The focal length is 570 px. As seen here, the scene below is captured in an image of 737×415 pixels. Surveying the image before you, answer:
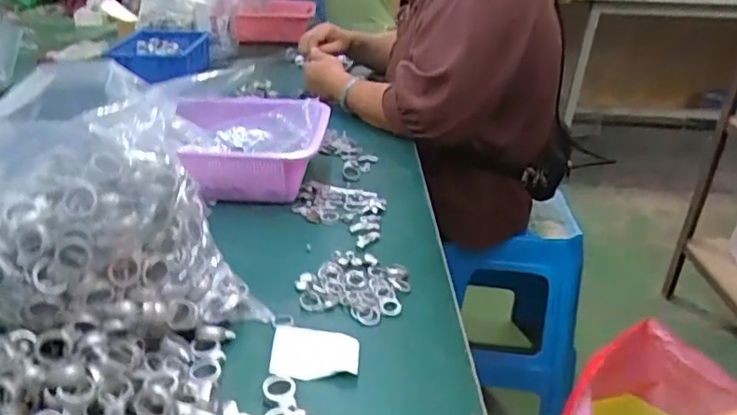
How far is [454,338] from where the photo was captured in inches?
20.44

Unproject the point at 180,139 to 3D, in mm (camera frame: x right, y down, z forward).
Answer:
(-261, -94, 780)

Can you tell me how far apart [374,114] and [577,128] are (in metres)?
1.84

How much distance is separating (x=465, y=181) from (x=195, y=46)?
0.74 meters

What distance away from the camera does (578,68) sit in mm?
2280

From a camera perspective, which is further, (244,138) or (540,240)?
(540,240)

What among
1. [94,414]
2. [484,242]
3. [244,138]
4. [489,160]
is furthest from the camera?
[484,242]

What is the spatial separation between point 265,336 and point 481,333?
47.39 inches

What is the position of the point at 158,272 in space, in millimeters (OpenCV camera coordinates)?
(-172, 54, 459)

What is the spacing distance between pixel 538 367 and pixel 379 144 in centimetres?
65.3

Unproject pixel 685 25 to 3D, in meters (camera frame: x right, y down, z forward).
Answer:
(1.261, -0.724, 2.398)

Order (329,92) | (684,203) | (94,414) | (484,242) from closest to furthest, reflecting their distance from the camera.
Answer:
(94,414)
(329,92)
(484,242)
(684,203)

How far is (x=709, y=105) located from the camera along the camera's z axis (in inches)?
94.02

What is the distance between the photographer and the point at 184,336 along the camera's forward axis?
0.49 m

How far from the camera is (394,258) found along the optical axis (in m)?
0.63

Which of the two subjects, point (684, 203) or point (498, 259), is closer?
point (498, 259)

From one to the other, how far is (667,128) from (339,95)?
6.726ft

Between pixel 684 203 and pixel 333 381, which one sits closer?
pixel 333 381

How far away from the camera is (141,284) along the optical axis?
45.1cm

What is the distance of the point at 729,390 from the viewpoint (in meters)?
0.60

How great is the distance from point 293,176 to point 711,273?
4.612 feet

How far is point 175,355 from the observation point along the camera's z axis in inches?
18.18

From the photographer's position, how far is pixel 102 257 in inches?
16.03
